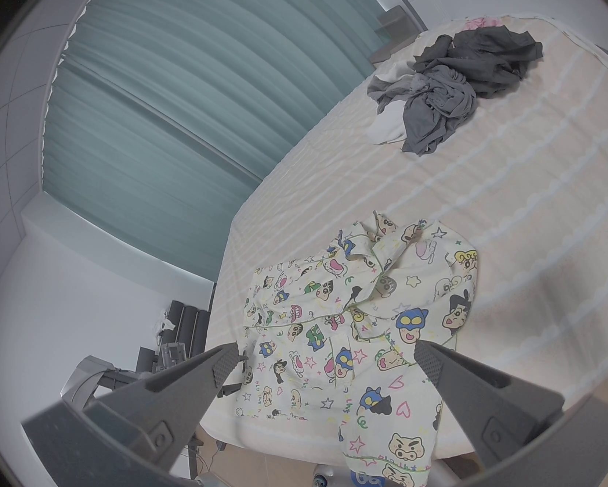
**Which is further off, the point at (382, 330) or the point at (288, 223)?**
The point at (288, 223), by depth.

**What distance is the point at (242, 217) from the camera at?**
That's 133.9 cm.

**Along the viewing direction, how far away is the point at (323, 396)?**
Depth: 27.0 cm.

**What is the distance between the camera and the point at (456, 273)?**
I'd say 21.3 cm.

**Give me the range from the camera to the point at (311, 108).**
Looks like 126.7 cm.

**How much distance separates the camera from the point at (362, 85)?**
Approximately 86.6 cm.

